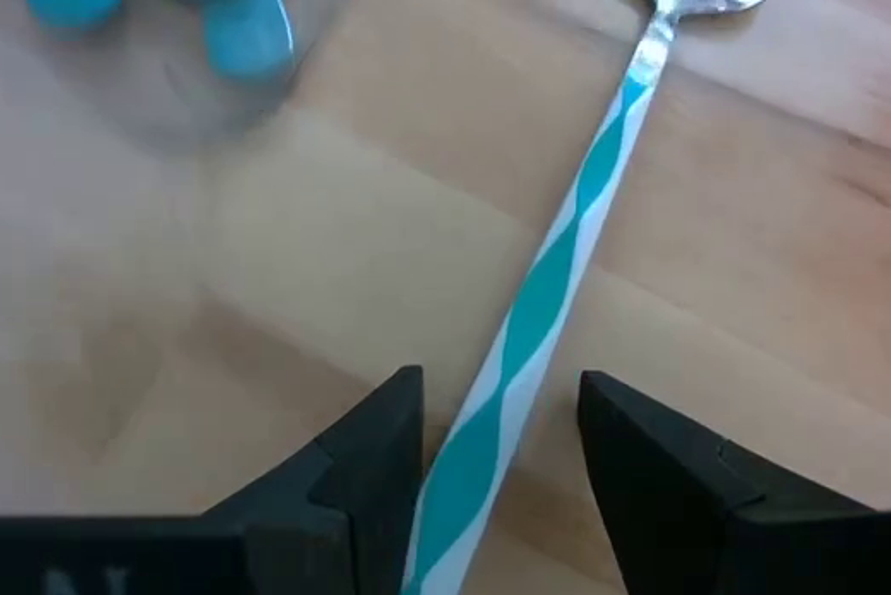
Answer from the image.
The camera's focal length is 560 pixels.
the blue-and-white striped handle near (554, 294) gripper-relative location: 0.8 centimeters to the right / 1.9 centimeters up / 0.6 centimeters forward.
